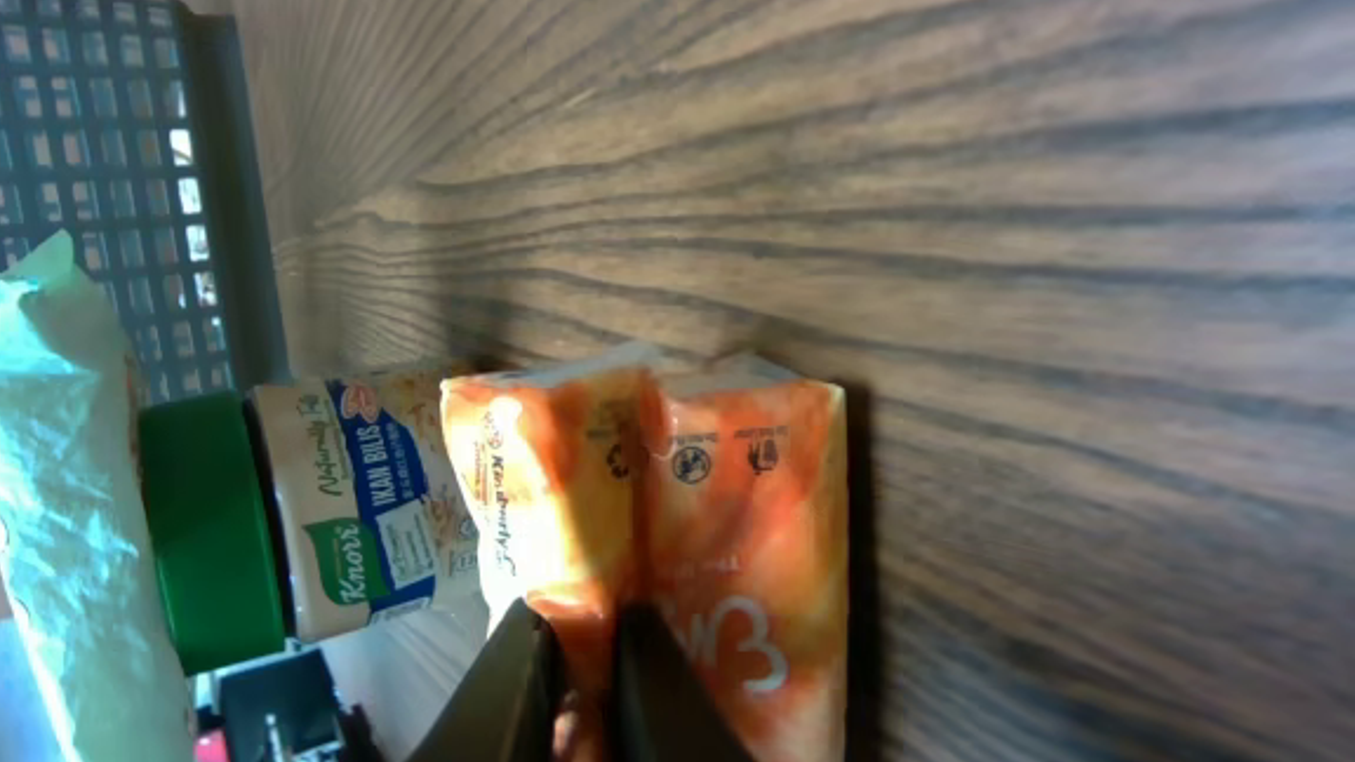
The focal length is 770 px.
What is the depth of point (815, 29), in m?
0.092
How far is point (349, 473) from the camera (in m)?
0.175
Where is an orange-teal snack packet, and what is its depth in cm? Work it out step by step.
Position in the image: (739, 422)
Endpoints: (645, 569), (845, 569)
Span in pixels = 845 - 645 = 200 px
Physical span ≈ 2.5 cm
Depth = focal length × physical span / span in pixels = 770 × 2.5 / 200 = 9.6 cm
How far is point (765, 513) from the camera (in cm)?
9.1
